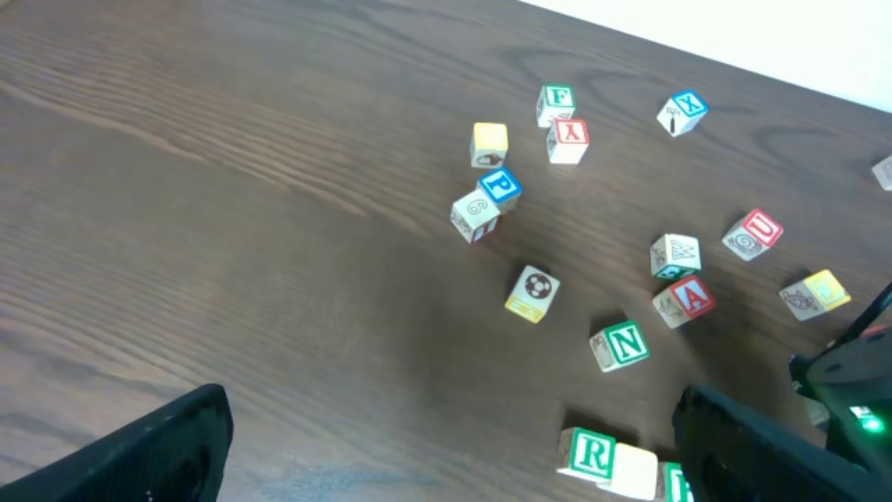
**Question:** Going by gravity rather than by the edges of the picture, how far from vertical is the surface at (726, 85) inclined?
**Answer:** 90°

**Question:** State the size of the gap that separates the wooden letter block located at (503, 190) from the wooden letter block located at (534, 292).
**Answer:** 6 cm

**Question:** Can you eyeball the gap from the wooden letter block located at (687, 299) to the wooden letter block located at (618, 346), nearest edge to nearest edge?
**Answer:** 4 cm

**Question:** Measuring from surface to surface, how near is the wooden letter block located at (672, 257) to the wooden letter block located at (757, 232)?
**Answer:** 5 cm

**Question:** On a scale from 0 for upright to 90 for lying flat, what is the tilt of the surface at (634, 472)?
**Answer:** 89°

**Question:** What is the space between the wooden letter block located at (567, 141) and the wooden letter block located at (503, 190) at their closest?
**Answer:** 6 cm

